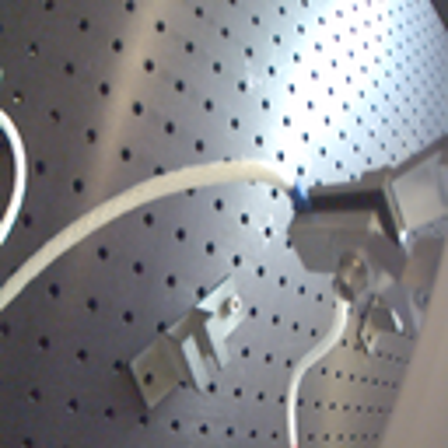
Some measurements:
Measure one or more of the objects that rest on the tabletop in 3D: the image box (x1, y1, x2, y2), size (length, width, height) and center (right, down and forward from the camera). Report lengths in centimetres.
metal bracket: [130, 276, 245, 410]; [8.7, 3.4, 2.9]; [-1.6, 6.2, 23.8] cm

